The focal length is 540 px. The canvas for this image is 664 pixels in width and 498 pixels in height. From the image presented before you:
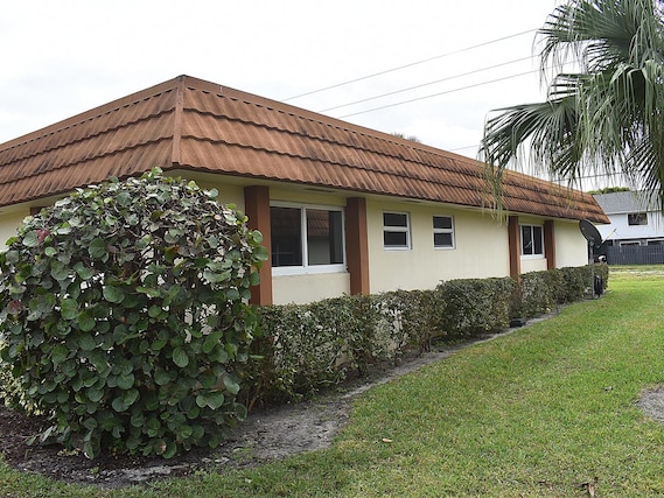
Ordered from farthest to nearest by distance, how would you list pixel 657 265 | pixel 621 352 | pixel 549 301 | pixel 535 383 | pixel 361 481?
pixel 657 265
pixel 549 301
pixel 621 352
pixel 535 383
pixel 361 481

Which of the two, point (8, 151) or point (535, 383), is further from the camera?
point (8, 151)

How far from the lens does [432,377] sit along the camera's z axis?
7.07 m

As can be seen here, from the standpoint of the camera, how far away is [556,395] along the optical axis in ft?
19.6

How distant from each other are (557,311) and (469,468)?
34.8ft

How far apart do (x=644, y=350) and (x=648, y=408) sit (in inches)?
127

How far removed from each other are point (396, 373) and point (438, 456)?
315 cm

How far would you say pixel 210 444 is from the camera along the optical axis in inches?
184

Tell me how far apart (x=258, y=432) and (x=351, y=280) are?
12.0 ft

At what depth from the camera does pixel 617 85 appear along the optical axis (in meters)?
4.67

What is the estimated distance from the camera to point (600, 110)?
453 centimetres

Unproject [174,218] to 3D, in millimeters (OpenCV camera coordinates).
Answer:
(-1336, -258, 4614)

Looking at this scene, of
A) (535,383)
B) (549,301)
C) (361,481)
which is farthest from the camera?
(549,301)

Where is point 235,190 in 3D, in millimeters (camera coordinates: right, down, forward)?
(-1193, -720, 6694)

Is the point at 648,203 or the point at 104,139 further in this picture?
the point at 104,139

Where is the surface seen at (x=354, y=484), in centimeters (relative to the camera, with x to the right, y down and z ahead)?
(16, 172, 395)

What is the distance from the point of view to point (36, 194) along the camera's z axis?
23.5ft

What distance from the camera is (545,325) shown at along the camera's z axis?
11.1m

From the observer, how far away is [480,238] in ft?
40.7

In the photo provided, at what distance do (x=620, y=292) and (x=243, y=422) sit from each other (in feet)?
55.8

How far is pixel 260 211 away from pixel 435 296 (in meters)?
3.66

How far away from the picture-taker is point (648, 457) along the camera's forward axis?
4174mm

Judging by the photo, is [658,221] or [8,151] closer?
[658,221]
